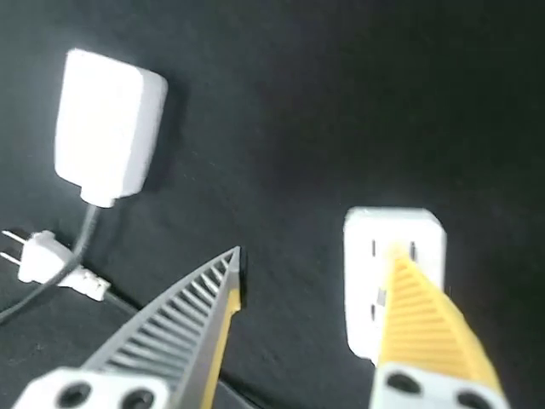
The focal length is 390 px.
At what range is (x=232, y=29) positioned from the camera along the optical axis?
144mm

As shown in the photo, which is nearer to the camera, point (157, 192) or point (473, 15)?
point (473, 15)

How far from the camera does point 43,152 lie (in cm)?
17.6

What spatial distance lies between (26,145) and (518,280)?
0.210 meters

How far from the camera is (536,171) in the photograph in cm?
13.1

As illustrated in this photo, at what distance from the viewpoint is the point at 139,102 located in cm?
14.3

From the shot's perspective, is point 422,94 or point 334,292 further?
point 334,292

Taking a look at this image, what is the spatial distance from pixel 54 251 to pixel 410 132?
0.522 ft

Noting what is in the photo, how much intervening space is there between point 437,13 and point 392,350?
10.7 centimetres

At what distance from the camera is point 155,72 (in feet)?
0.506

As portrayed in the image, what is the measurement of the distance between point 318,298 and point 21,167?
14.8cm

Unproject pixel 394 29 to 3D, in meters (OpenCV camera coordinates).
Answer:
(0.044, -0.057, 0.131)

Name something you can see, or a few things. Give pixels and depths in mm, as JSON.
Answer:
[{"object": "outlet socket", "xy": [361, 277], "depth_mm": 133}]

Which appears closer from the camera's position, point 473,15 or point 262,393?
point 473,15

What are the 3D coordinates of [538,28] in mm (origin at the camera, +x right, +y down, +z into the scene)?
(87, -54, 122)

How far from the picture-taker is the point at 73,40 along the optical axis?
159 mm

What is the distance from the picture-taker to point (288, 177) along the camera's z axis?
152 millimetres

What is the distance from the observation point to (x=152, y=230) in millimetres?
170
